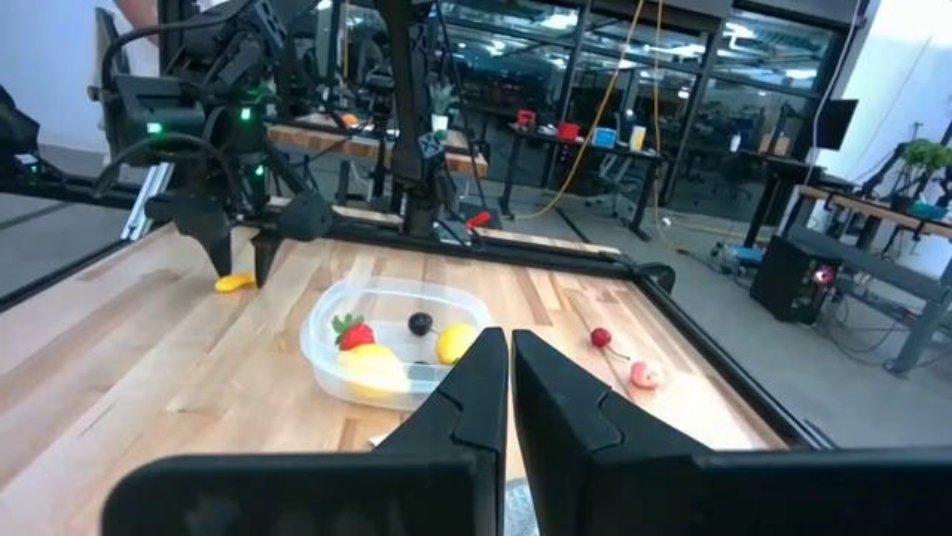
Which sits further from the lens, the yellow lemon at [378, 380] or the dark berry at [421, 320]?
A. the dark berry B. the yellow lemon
A

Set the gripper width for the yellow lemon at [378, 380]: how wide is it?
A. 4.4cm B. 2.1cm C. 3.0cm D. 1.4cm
A

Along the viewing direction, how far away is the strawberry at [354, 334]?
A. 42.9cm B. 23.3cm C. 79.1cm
A

